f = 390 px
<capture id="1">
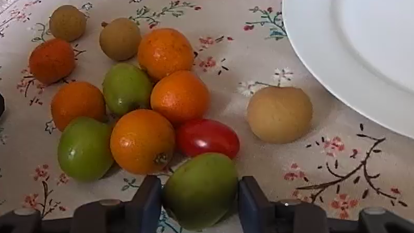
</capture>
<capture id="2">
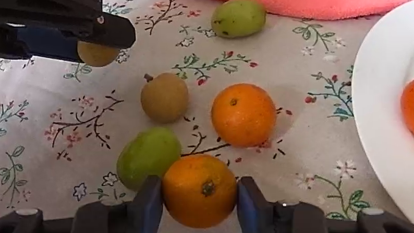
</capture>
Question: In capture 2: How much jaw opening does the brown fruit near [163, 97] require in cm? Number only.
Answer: 2.8

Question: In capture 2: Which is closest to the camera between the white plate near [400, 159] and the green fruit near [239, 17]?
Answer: white plate

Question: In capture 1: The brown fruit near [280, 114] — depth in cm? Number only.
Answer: 17.3

